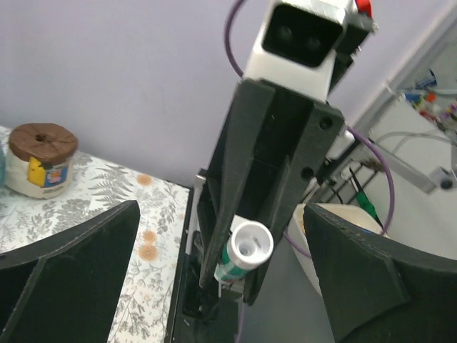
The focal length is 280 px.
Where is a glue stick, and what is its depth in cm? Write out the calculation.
Pixel: (248, 249)
Edges: (226, 245), (261, 263)
Apparent span = √((261 - 226)² + (263 - 245)²) = 39 px
Actual span ≈ 1.8 cm
Distance = focal length · actual span / apparent span = 280 · 1.8 / 39 = 12.9 cm
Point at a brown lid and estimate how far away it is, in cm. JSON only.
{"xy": [48, 142], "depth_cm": 53.6}
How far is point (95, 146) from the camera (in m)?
0.736
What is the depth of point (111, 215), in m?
0.118
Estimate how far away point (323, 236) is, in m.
0.120
